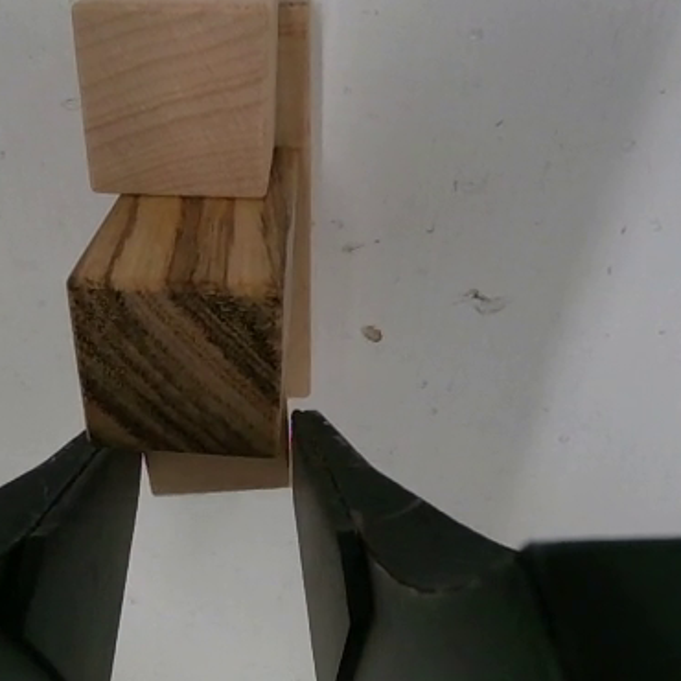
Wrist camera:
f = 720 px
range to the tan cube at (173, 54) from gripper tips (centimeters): 7.3
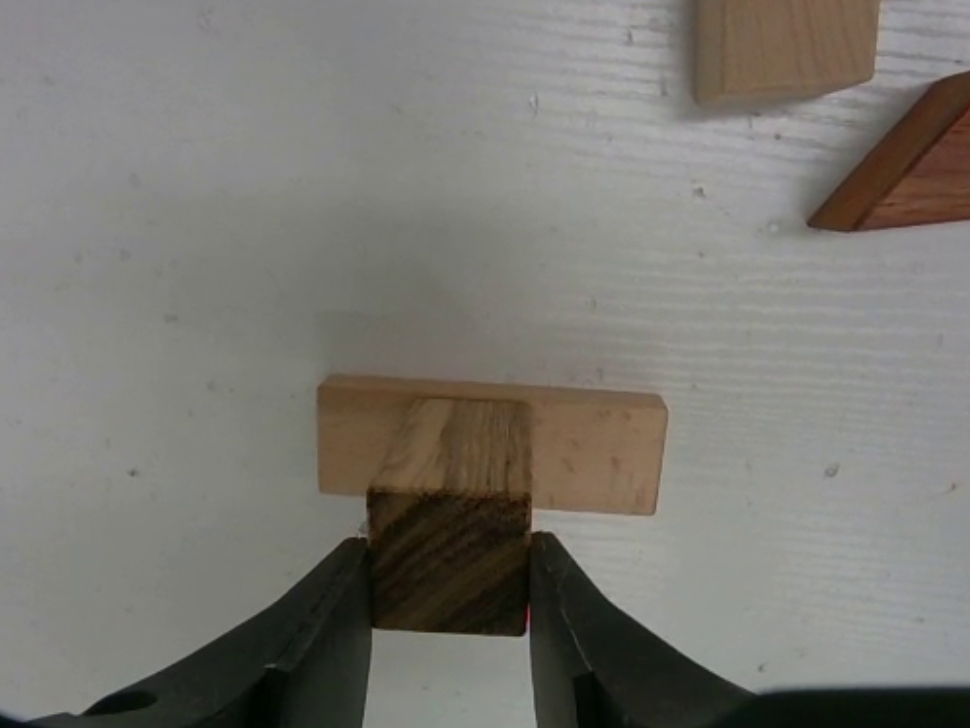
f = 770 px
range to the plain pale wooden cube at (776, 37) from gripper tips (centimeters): 11.4
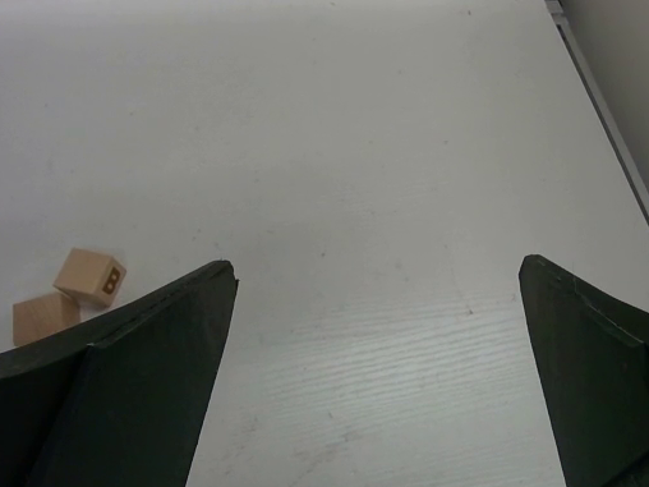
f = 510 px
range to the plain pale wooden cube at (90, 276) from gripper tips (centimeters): 29.0
